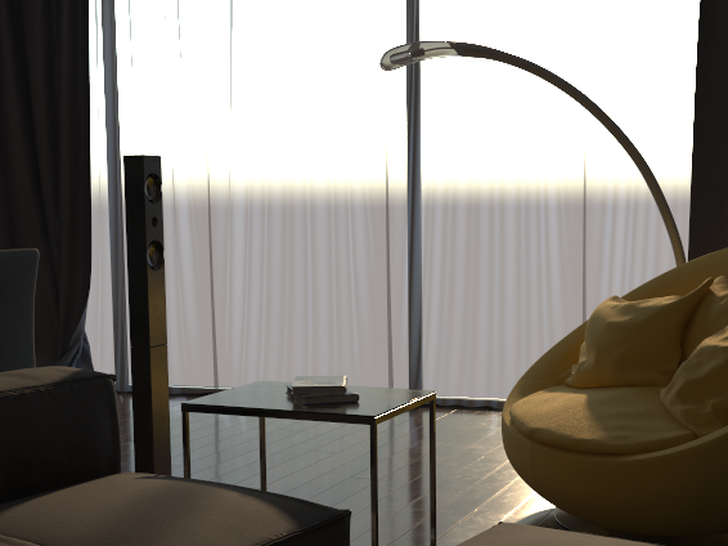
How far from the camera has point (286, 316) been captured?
6.59 m

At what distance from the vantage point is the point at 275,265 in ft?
21.6

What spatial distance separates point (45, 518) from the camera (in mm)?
2447

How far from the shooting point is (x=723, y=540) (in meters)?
3.64

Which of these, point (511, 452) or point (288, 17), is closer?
point (511, 452)

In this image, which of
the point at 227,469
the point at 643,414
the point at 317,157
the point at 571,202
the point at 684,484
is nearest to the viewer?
the point at 684,484

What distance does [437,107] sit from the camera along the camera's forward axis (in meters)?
6.22

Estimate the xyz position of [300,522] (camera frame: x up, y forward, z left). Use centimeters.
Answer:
(-57, 257, 15)

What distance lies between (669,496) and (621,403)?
54cm

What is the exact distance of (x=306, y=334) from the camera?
6.58m

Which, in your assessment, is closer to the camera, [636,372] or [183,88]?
[636,372]

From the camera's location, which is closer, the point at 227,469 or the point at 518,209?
the point at 227,469

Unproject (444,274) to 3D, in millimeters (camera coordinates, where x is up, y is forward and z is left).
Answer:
(-13, 6300, -449)

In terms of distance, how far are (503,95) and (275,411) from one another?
341 centimetres

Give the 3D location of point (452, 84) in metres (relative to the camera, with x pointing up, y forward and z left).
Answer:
(1.02, 6.21, -0.48)

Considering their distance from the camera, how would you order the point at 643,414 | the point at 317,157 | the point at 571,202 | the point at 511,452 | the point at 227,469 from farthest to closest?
the point at 317,157
the point at 571,202
the point at 227,469
the point at 511,452
the point at 643,414

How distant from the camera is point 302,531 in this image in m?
2.53

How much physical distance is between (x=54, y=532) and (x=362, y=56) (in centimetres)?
437

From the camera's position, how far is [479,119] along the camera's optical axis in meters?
6.14

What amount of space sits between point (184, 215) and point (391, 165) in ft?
4.31

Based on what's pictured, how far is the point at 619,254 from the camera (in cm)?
595

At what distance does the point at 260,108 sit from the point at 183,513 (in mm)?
4354

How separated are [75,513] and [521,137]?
13.5ft
